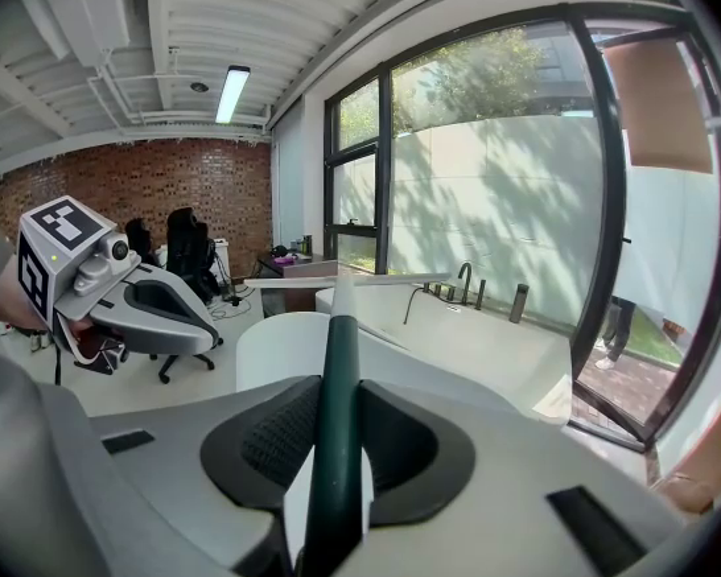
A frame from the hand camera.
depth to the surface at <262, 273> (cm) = 163
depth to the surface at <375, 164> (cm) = 156
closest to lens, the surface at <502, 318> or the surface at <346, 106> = surface at <502, 318>
